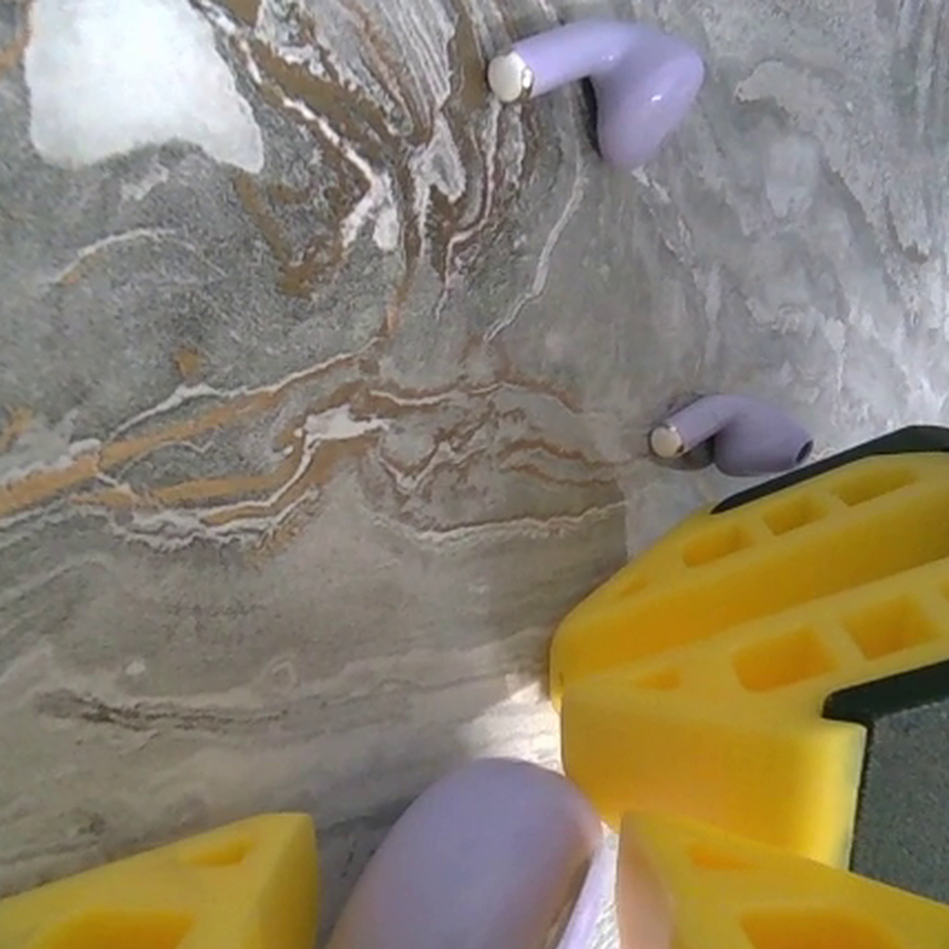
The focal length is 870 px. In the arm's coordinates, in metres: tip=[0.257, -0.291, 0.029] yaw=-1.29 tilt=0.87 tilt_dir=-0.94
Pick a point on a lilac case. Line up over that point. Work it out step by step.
Lilac case: at (440, 945)
Spot straight below the gripper: (464, 860)
Offset right in the picture ≈ -0.011 m
Offset up in the picture ≈ -0.001 m
Picture right, in the arm's axes = (cos(yaw), sin(yaw)) = (cos(-1.29), sin(-1.29)) = (0.277, -0.961)
Picture up, in the arm's axes = (-sin(yaw), cos(yaw)) = (0.961, 0.277)
Move = offset right × picture right + offset up × picture up = -0.011 × (0.277, -0.961) + (-0.001) × (0.961, 0.277) = (-0.004, 0.010) m
New position = tip + move = (0.257, -0.291) + (-0.004, 0.010) = (0.253, -0.281) m
Distance to move = √((-0.004)² + 0.010²) = 0.011 m
Already lined up (within 0.02 m)? 0.011 < 0.02, so yes
